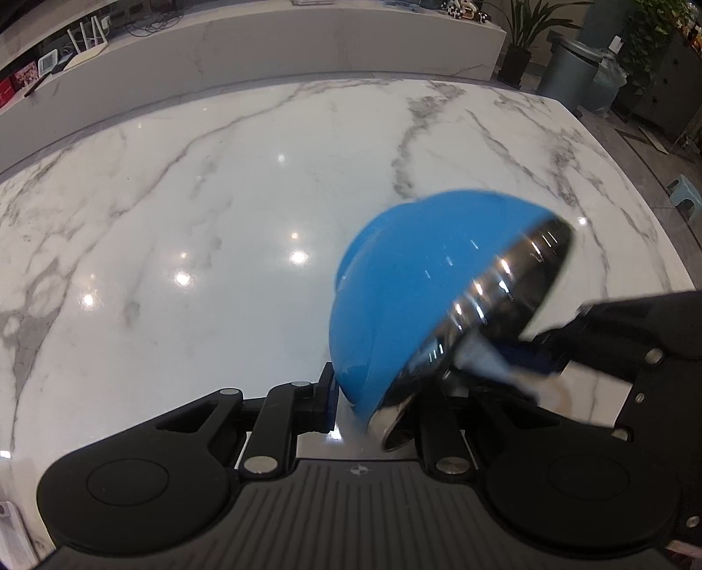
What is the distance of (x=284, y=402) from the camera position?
0.09 m

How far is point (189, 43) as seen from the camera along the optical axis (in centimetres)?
82.0

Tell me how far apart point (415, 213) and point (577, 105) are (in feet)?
6.08

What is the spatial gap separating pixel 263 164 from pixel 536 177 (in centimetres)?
28.5

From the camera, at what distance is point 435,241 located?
0.10 m

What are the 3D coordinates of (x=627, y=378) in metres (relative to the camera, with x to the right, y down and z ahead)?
(0.111, 0.035, 0.097)

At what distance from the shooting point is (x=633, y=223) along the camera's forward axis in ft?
1.01

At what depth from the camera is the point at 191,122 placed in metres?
0.29

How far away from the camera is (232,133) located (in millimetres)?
287

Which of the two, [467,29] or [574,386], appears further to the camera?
[467,29]

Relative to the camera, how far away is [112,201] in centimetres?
23.5

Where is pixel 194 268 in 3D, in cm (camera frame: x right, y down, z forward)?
(-11.6, -1.6, 21.3)

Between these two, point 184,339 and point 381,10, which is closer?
point 184,339

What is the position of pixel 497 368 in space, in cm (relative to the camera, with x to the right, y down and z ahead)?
(7.2, 4.0, 15.5)

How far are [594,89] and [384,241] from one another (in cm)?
213.2

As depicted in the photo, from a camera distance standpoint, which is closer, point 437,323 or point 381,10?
point 437,323

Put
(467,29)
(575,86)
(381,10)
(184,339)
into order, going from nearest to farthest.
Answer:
(184,339) < (381,10) < (467,29) < (575,86)

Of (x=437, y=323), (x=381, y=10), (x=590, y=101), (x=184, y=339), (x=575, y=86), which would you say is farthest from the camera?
(x=590, y=101)

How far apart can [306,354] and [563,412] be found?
18.6cm

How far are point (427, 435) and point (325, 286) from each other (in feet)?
0.51

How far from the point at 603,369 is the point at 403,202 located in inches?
7.78

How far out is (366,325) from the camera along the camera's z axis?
0.10m

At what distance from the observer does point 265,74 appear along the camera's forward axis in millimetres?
1056
